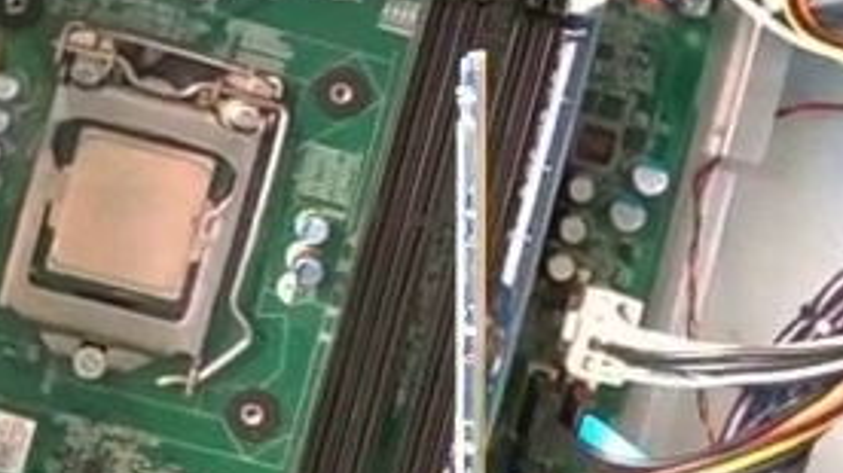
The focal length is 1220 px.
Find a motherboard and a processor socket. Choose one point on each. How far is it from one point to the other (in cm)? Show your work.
Motherboard: pixel (16, 135), depth ≈ 26.7 cm
Processor socket: pixel (157, 144), depth ≈ 26.7 cm
Gap across the image ≈ 3.1 cm
Depth gap = 26.7 - 26.7 = 0.0 cm
Straight-line distance = √(gap across the image² + depth gap²) = √(3.1² + 0.0²) = 3.1 cm
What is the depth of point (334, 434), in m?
0.269
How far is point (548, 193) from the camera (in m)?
0.257
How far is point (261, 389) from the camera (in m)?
0.274
